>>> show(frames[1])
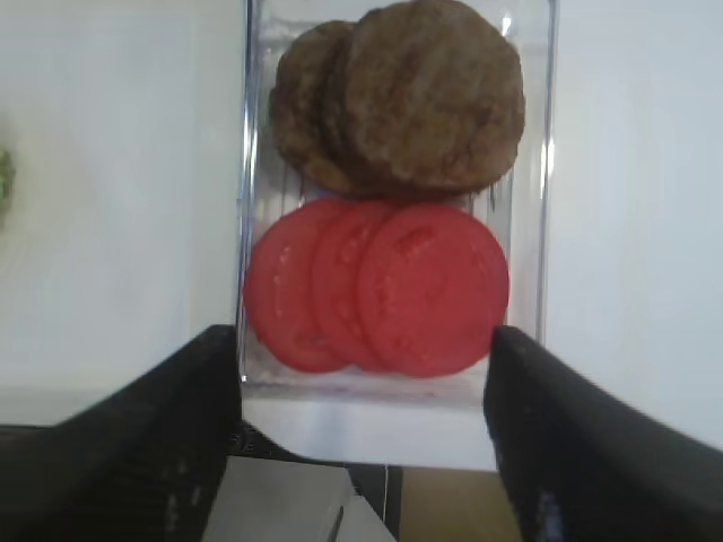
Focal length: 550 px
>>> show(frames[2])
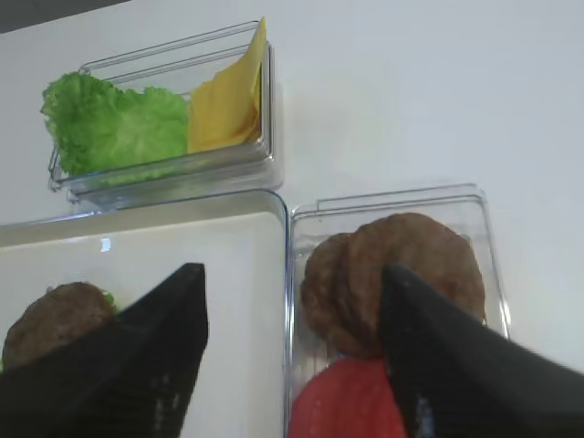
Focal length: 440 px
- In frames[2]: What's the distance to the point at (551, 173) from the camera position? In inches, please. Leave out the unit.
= 13.3
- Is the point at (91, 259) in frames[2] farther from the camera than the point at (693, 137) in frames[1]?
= Yes.
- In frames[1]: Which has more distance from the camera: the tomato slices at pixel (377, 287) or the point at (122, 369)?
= point at (122, 369)
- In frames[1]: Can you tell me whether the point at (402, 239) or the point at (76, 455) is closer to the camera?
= point at (76, 455)
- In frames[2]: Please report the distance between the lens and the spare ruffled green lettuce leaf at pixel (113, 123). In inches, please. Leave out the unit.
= 17.0
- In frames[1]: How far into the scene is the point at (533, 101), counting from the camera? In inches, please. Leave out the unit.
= 11.3
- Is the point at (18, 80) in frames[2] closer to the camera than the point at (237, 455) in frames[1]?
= No.
